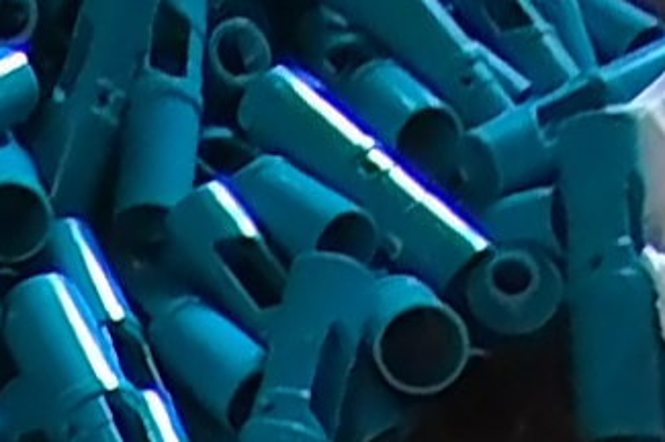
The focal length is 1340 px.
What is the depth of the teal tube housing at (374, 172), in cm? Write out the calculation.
Endpoints: (252, 82), (465, 270)
Actual size ~ 11.1 cm
Size in pixels = sqrt((465 - 252)**2 + (270 - 82)**2) = 284 px
Depth = focal length * actual size / size in pixels = 1340 * 11.1 / 284 = 52.4 cm
